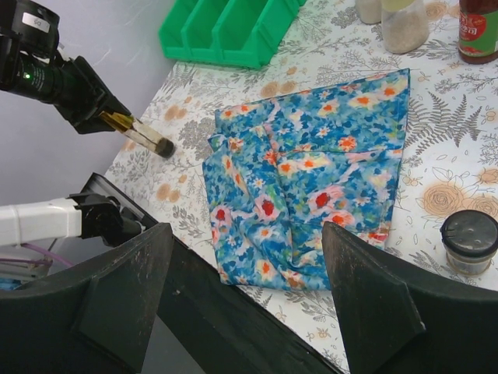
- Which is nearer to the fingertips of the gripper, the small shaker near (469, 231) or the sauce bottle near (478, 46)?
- the small shaker
